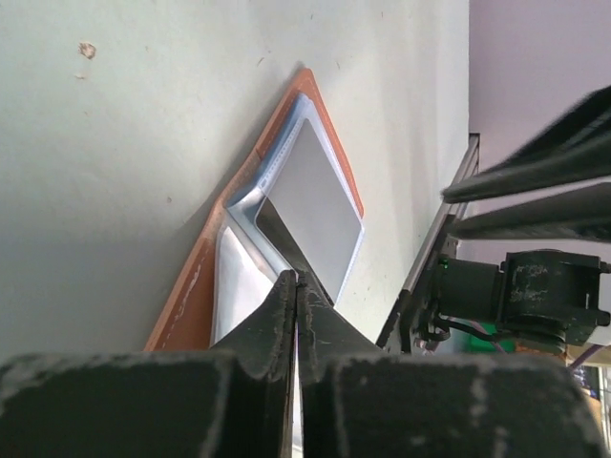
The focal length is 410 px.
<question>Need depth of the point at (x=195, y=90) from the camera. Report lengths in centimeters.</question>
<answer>around 13 cm</answer>
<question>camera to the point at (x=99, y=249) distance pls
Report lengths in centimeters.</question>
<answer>around 11 cm</answer>
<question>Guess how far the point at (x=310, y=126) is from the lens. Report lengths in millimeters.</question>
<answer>around 181 mm</answer>
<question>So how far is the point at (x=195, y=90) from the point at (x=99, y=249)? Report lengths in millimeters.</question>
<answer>around 60 mm</answer>
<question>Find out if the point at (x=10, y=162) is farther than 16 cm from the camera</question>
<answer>no</answer>
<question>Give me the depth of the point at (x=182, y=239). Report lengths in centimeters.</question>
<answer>around 14 cm</answer>
